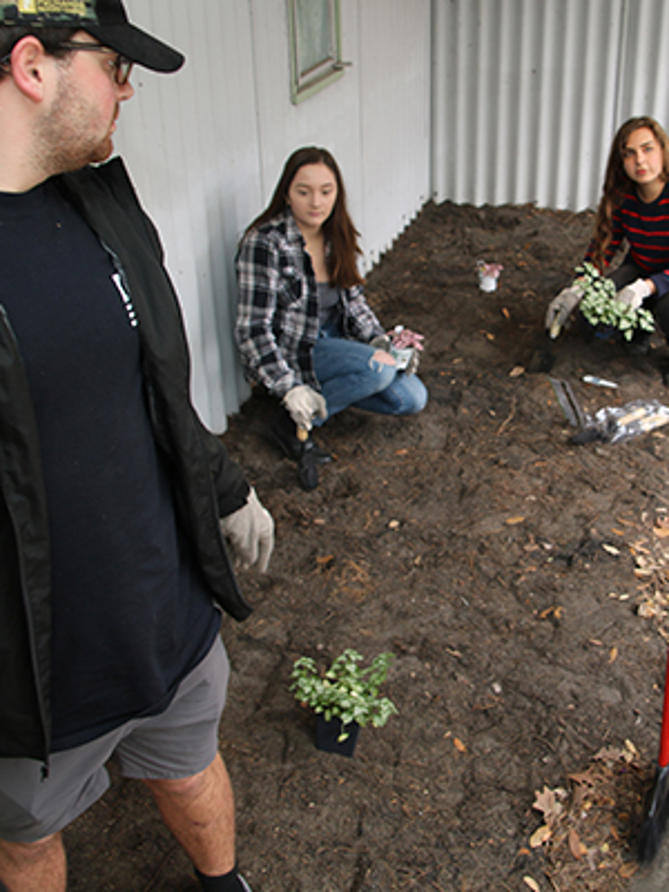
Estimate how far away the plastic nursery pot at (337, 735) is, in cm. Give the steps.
Edge pixels: (314, 729), (357, 739)
Physical size ≈ 14.1 cm
Apparent size = √((357 - 314)² + (739 - 729)²) = 44 px
Focal length ≈ 1010 px
Depth = focal length × physical size / apparent size = 1010 × 14.1 / 44 = 323.7 cm
